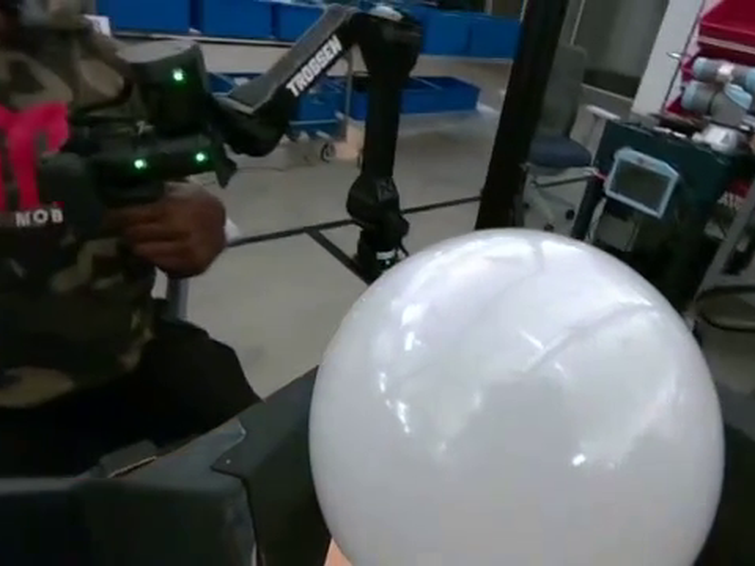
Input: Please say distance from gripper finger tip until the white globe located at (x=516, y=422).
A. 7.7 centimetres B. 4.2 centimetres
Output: B. 4.2 centimetres
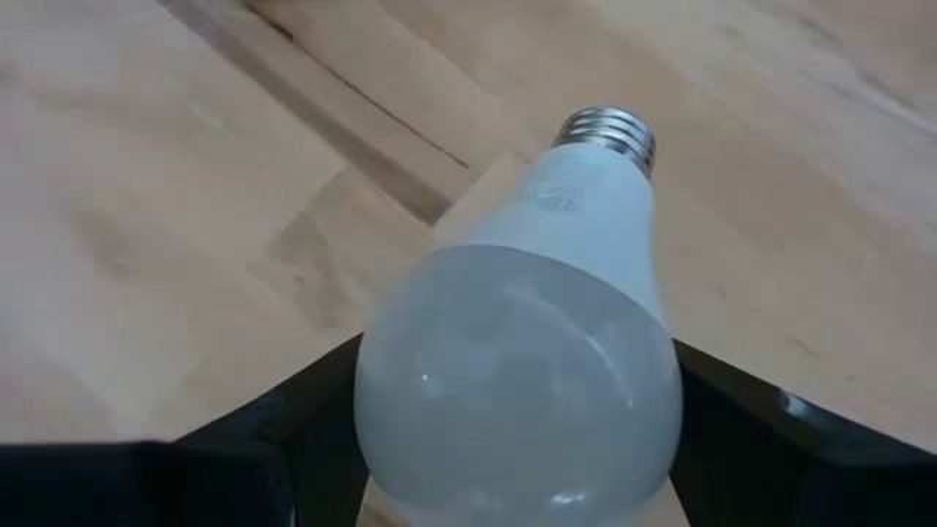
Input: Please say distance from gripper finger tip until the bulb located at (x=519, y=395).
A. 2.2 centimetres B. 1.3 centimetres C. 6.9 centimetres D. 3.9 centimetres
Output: D. 3.9 centimetres
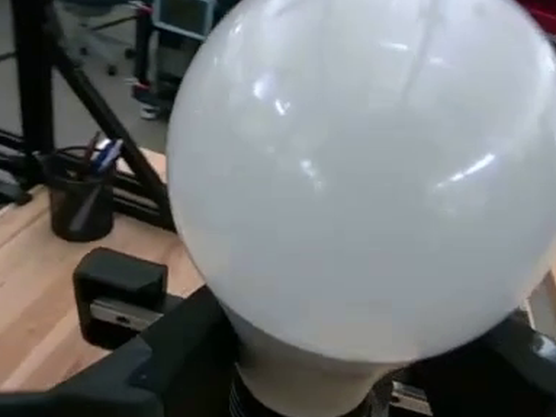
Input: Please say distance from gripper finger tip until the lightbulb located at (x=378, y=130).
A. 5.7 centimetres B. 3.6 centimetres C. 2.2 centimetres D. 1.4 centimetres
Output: A. 5.7 centimetres
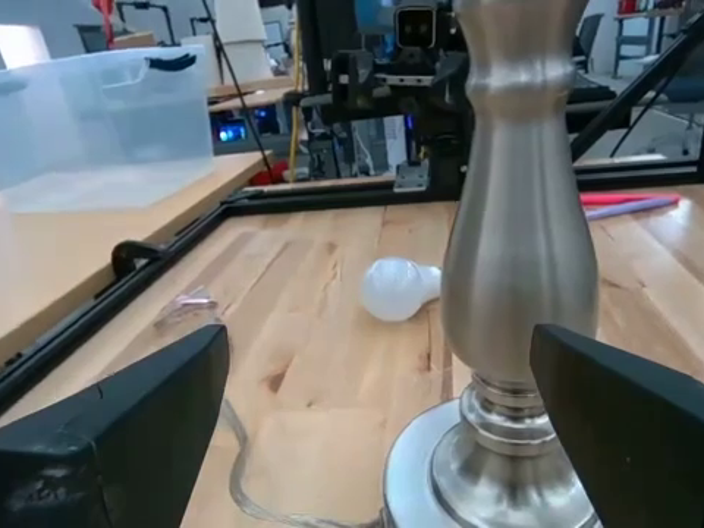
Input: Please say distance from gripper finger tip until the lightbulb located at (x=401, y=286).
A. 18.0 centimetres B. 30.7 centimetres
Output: B. 30.7 centimetres
